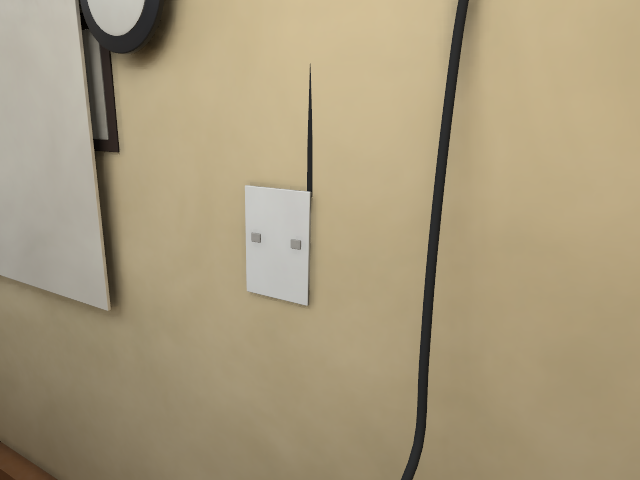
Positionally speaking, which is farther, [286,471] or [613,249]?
[286,471]

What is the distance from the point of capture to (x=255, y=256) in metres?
0.921

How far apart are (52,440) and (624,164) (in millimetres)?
1937

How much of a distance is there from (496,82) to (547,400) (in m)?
0.520

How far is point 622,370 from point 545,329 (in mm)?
116

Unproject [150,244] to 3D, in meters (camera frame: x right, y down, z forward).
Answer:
(-0.437, 0.012, 1.089)

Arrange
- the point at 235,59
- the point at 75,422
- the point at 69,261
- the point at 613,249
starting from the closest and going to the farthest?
the point at 613,249, the point at 235,59, the point at 69,261, the point at 75,422

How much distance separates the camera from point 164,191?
1.024 metres

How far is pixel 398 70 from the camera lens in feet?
2.306

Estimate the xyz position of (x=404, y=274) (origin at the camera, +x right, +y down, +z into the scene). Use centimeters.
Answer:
(15.5, 6.3, 77.3)

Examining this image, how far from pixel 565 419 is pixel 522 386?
0.079 metres

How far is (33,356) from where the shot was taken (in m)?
1.515

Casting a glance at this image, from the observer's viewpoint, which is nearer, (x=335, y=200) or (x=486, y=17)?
(x=486, y=17)

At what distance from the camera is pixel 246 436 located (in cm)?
106.7

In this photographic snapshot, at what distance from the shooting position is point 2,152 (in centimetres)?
124.9

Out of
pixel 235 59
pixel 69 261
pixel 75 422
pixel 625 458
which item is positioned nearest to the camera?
pixel 625 458

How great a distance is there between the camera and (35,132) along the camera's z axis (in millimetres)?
1150

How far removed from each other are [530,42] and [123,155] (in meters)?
0.926

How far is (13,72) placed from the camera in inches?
44.91

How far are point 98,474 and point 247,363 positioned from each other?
91.3cm

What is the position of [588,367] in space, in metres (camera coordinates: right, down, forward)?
(0.420, 0.199, 0.659)

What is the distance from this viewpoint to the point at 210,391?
3.597 ft
